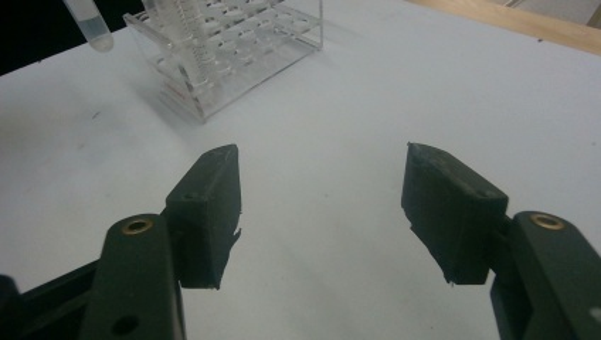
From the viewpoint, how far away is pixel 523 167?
0.698ft

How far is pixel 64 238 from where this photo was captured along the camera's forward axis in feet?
0.676

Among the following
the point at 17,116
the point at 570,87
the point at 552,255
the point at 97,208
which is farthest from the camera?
the point at 17,116

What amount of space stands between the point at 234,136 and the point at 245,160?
1.16 inches

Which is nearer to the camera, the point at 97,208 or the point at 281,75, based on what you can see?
the point at 97,208

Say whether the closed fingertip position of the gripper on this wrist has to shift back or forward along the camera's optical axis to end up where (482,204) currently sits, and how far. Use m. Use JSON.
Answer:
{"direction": "back", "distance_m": 0.041}

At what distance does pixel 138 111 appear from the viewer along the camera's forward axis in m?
0.286

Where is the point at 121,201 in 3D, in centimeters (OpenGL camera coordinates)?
(-13.0, -2.3, -22.2)

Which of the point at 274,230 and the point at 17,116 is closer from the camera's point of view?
the point at 274,230

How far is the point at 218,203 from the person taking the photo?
81 millimetres

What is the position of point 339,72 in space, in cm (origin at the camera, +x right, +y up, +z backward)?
(3.8, 9.4, -29.9)

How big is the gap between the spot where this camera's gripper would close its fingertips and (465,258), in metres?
0.051

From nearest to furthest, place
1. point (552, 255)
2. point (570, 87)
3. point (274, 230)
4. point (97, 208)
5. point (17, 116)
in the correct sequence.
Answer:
point (552, 255), point (274, 230), point (97, 208), point (570, 87), point (17, 116)

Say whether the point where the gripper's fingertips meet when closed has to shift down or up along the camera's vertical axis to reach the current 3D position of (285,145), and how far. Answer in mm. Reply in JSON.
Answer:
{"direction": "up", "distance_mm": 26}

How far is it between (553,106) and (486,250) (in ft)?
0.803

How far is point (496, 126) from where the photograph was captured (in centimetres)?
23.9

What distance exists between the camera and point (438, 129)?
0.242 meters

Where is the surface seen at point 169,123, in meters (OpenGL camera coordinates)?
(-0.115, 0.041, -0.271)

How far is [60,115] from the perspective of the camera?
291 millimetres

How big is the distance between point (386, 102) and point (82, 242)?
9.91 inches

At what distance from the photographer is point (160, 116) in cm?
27.9

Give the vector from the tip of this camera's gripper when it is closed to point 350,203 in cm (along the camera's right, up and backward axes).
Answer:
(2.5, -1.6, -9.4)

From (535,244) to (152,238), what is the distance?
0.079 metres

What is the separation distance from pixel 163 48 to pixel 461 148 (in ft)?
0.764

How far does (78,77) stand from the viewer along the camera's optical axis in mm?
331

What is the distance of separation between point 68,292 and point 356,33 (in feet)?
1.151

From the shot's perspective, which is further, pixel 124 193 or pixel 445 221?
pixel 124 193
